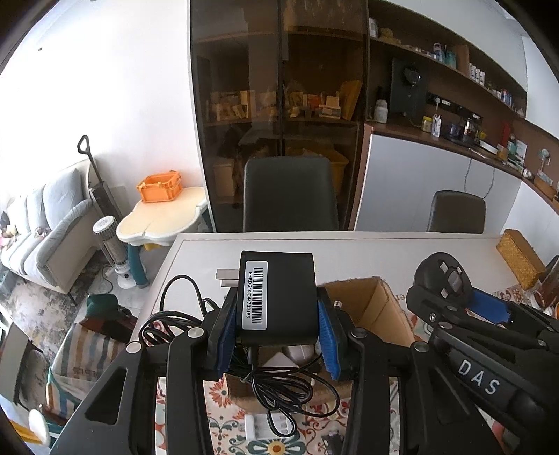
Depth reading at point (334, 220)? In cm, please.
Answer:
Maybe 91.9 centimeters.
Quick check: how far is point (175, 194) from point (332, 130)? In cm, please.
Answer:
Looks like 109.8 centimeters.
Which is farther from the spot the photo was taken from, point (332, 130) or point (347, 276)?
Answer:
It would be point (332, 130).
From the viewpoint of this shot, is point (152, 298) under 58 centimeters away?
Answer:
yes
